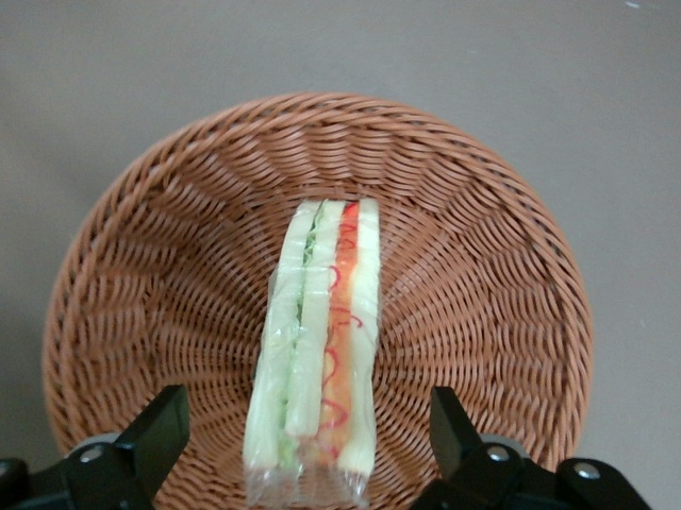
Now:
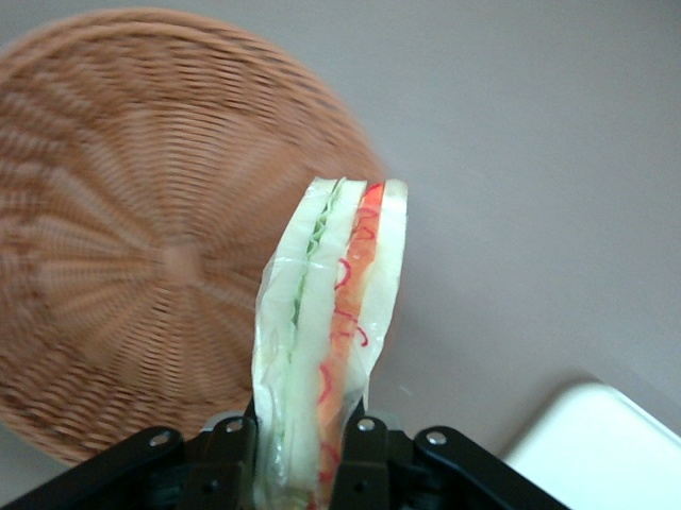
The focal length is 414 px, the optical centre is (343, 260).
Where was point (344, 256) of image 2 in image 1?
moved
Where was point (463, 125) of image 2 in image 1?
[640, 268]
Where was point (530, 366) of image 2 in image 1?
out of view
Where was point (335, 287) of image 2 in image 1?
moved
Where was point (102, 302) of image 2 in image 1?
[221, 380]
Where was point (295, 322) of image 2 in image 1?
moved
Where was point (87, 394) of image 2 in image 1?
[183, 483]
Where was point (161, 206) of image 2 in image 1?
hidden
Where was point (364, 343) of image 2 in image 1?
moved
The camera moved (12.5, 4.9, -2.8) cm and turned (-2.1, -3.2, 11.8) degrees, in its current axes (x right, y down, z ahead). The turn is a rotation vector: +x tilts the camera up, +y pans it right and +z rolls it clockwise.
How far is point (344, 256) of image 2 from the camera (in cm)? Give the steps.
In image 1: it moved, so can't triangulate
Estimated depth ≈ 14.3 cm
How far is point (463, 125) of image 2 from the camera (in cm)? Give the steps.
In image 1: (640, 268)
Lens distortion: small
Corrected for the turn = (640, 268) rotated by (2.1, 3.2, -11.8) degrees = (671, 187)
Parallax in x = 671 - 463 = 208 px
Pixels from centre = 671 - 343 = 328 px
Depth = (focal length · move right - pixels from centre · move ahead) / parallax = (414 · 12.5 - 328 · (-2.8)) / 208 = (5175 - (-918.4)) / 208 = 6093.4 / 208 = 29.3 cm
